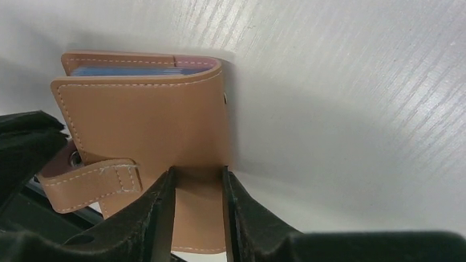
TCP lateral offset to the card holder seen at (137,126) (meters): 0.026 left
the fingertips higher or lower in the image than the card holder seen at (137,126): lower
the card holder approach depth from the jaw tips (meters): 0.011
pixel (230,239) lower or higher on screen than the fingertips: lower
